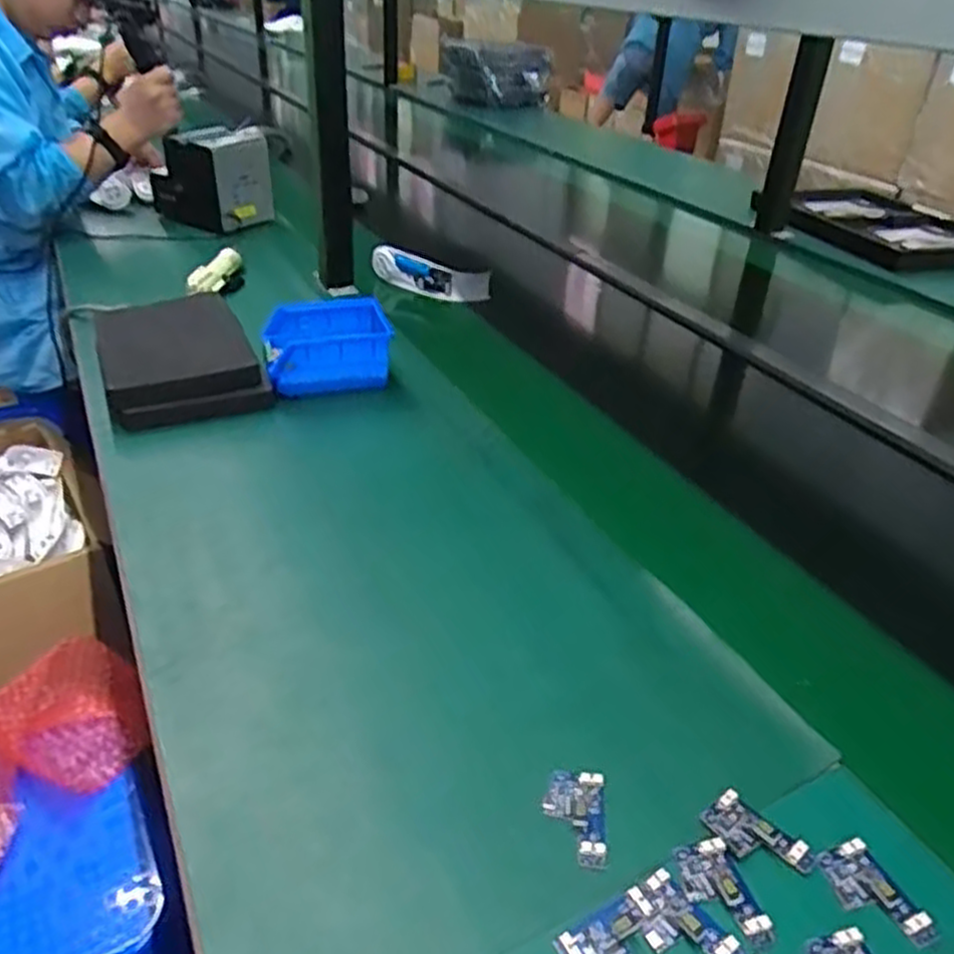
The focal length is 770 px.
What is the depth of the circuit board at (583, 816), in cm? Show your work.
Opposite edges: (583, 770), (586, 867)
Real size: about 5.7 cm
Size in pixels = sqrt((586 - 583)^2 + (867 - 770)^2) = 97 px
Distance = focal length * real size / size in pixels = 770 * 5.7 / 97 = 45.2 cm
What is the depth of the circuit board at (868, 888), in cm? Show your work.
Opposite edges: (833, 847), (922, 946)
Real size: about 7.3 cm
Size in pixels = sqrt((922 - 833)^2 + (946 - 847)^2) = 133 px
Distance = focal length * real size / size in pixels = 770 * 7.3 / 133 = 42.3 cm
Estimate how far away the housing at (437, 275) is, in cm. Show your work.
Opposite edges: (371, 262), (489, 293)
Real size: about 18.6 cm
Size in pixels = sqrt((489 - 371)^2 + (293 - 262)^2) = 122 px
Distance = focal length * real size / size in pixels = 770 * 18.6 / 122 = 117.4 cm
